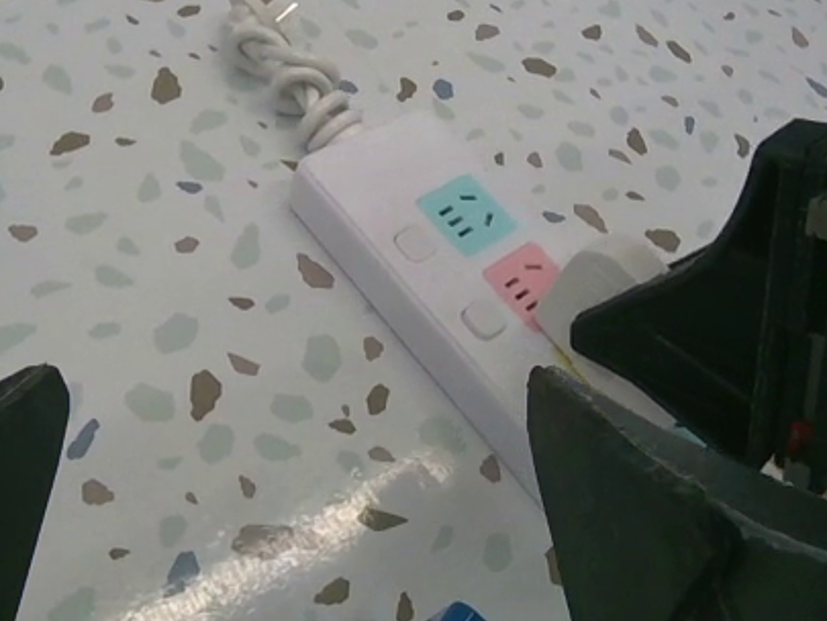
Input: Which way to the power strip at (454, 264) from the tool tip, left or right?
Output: Right
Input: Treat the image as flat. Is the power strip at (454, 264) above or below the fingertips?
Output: Above
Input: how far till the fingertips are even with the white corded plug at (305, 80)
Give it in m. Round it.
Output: 0.24 metres
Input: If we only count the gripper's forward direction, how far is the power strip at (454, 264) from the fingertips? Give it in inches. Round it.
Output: 5 inches
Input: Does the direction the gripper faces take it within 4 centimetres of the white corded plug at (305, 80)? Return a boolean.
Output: False
